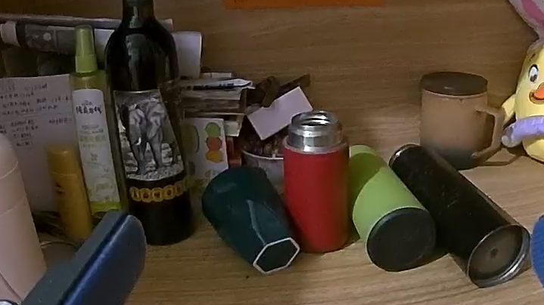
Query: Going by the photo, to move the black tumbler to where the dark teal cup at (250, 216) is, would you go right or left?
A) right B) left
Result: B
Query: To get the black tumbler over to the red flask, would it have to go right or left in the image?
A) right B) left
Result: B
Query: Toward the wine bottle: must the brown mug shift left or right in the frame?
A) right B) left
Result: B
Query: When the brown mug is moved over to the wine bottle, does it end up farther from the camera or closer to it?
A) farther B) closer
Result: B
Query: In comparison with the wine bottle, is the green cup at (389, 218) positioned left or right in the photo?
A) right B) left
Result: A
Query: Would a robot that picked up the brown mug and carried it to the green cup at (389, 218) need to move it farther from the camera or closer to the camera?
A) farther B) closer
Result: B
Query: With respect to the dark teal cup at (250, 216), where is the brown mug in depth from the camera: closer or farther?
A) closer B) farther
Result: B
